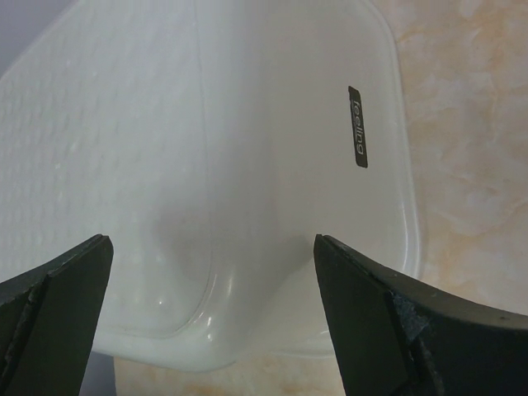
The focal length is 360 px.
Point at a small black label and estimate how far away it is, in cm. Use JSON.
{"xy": [355, 95], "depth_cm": 19.9}
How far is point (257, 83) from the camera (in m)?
0.143
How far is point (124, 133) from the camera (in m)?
0.178
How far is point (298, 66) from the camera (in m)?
0.164
